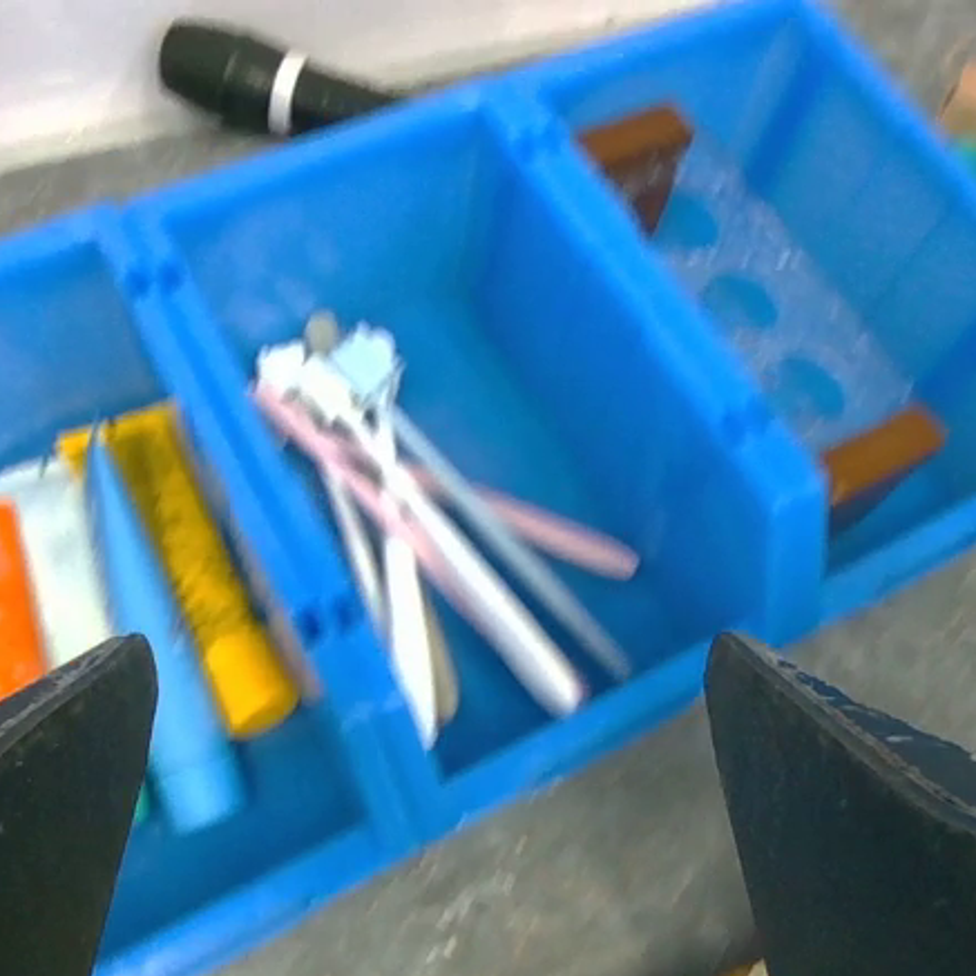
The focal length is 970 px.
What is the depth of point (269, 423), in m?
0.401
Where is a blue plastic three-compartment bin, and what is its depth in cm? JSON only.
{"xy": [436, 222], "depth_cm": 40.5}
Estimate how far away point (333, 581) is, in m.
0.285
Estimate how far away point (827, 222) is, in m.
0.439
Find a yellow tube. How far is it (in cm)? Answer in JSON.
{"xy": [251, 682], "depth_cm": 35.2}
